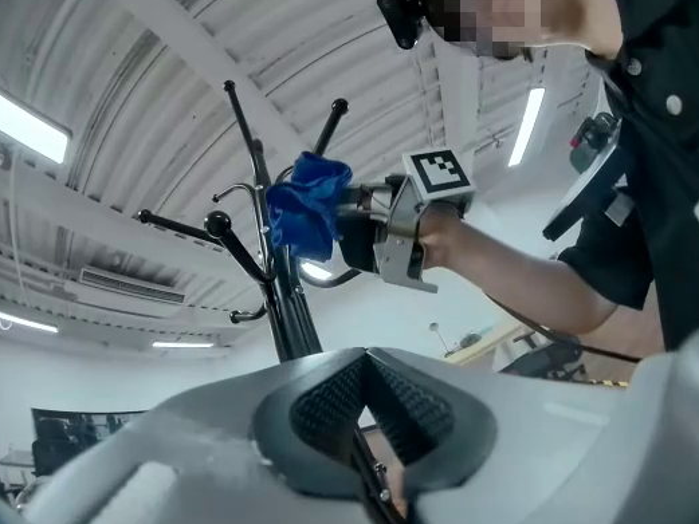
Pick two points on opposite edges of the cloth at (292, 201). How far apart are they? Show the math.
True span ≈ 7.7 cm
Endpoints: (265, 196), (335, 211)
Span in the image = √((335 - 265)² + (211 - 196)²) = 72 px
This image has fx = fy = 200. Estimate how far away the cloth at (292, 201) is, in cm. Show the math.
Distance from the camera = focal length · true span / span in the image = 200 · 7.7 / 72 = 21.4 cm
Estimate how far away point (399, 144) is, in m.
2.180
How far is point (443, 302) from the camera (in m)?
3.009
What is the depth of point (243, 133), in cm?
30.9
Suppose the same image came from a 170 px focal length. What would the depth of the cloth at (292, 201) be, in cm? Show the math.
Distance from the camera = focal length · true span / span in the image = 170 · 7.7 / 72 = 18.2 cm
